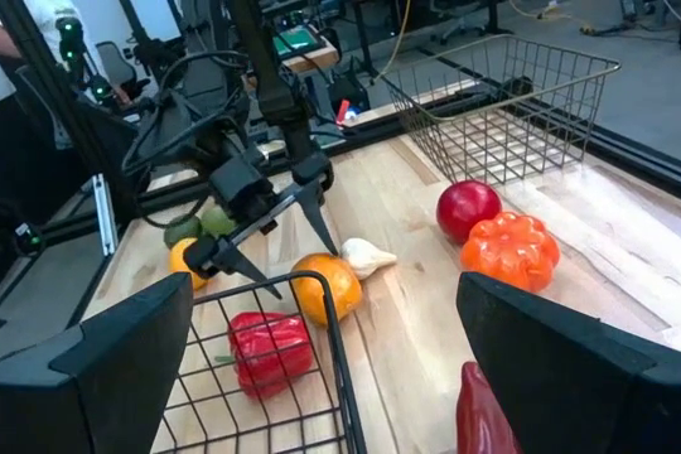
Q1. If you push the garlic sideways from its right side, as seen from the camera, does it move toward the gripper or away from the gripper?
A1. Toward the gripper

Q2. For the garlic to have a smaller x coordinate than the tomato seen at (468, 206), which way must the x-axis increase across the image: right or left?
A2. Right

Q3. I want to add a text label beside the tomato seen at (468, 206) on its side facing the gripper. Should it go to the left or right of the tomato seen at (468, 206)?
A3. Left

